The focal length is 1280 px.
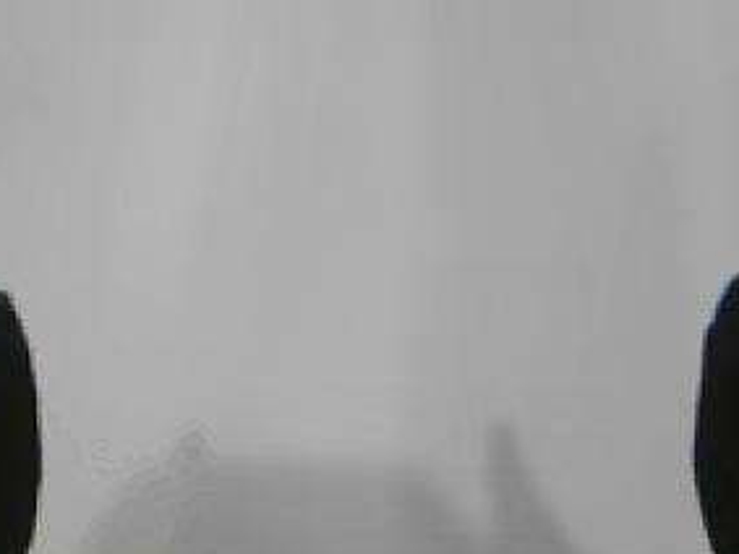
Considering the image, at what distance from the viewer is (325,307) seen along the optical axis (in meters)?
0.283

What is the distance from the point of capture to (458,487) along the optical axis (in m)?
0.264

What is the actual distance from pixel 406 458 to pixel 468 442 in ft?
0.044

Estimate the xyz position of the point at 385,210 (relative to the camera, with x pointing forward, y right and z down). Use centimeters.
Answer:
(29.5, 0.4, -1.5)

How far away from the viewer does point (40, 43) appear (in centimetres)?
31.9

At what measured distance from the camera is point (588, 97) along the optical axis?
0.310 m

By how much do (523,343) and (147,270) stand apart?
0.085 m

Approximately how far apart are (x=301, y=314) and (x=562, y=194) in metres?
0.067

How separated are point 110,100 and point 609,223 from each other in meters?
0.123

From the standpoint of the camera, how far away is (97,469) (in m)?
0.267

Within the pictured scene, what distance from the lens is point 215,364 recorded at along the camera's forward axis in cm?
27.7

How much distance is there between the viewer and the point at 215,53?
31.8 centimetres

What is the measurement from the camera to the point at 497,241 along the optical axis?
0.954 feet

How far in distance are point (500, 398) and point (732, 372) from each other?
0.163m

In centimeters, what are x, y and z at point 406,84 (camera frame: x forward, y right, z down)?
(31.2, 0.9, -4.7)

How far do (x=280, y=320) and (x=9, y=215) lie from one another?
68 millimetres

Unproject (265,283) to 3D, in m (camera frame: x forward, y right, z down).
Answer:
(0.286, -0.023, 0.001)

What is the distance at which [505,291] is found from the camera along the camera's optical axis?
0.285 meters
